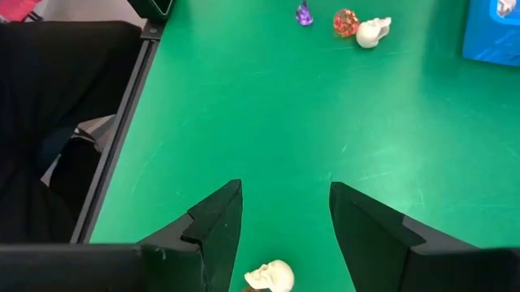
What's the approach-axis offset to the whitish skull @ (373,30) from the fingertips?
around 0.151 m
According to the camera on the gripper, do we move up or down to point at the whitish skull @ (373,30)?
up
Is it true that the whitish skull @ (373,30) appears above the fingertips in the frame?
yes
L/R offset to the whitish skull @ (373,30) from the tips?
0.086 m right
